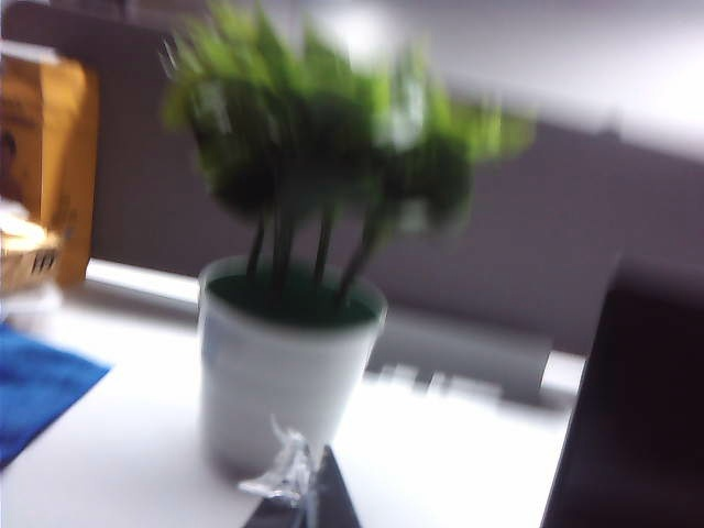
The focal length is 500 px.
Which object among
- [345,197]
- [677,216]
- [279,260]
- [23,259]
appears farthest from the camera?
[677,216]

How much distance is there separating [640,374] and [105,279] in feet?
2.234

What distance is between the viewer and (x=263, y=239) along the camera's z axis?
42.8 centimetres

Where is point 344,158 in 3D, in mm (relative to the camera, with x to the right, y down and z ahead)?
(-11, -70, 327)

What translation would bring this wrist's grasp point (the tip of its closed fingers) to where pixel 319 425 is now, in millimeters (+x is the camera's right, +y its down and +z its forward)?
(-24, 90, 304)

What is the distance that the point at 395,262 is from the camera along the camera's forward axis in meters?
0.703

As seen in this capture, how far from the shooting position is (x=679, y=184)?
2.215ft

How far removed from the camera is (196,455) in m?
0.411

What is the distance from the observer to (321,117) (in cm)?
32.4

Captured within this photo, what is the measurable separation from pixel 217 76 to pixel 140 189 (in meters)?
0.406

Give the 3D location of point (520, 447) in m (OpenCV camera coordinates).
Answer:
(0.172, 0.196, 0.541)

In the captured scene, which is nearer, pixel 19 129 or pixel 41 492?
pixel 41 492

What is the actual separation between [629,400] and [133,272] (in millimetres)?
649

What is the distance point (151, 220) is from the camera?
701 millimetres

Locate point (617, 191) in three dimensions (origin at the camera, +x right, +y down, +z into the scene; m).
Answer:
(0.346, -0.099, 0.678)

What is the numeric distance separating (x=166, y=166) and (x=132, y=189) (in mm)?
59

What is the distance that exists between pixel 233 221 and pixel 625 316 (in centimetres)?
53.8

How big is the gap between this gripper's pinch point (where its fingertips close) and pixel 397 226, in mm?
263

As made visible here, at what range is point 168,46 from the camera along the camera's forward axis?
642 mm

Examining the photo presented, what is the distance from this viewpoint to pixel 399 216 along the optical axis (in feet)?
1.103

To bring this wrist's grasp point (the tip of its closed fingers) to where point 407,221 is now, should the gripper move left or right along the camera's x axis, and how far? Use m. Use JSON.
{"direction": "right", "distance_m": 0.040}

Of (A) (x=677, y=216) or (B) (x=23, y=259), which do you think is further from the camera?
(A) (x=677, y=216)

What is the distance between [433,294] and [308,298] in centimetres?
30.7

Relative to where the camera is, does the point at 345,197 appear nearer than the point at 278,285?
Yes

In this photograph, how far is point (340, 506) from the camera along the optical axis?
7.9 cm

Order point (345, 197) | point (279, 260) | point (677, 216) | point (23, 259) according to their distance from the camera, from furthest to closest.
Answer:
point (677, 216) → point (23, 259) → point (279, 260) → point (345, 197)

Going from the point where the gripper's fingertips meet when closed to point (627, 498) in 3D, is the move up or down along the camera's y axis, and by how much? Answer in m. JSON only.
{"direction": "down", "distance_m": 0.100}
